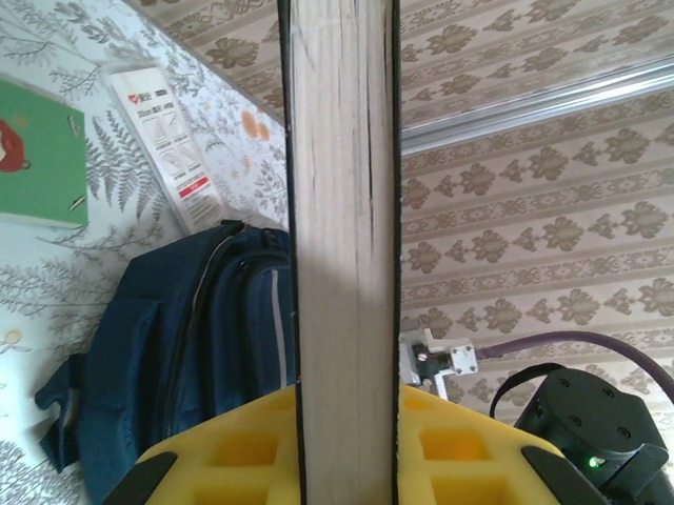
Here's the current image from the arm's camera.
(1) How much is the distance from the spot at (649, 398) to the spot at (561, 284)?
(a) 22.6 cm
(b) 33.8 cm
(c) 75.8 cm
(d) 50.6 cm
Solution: a
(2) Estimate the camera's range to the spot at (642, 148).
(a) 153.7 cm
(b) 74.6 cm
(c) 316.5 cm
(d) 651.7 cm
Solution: b
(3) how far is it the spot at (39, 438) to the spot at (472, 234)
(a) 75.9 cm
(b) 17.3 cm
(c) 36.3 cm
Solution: a
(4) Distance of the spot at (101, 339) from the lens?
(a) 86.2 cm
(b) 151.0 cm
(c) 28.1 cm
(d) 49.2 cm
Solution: c
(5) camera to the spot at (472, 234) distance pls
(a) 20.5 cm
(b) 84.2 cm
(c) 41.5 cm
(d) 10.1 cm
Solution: b
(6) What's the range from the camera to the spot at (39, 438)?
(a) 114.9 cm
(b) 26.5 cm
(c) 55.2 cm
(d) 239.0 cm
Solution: b
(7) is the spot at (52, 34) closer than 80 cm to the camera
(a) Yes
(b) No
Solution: a
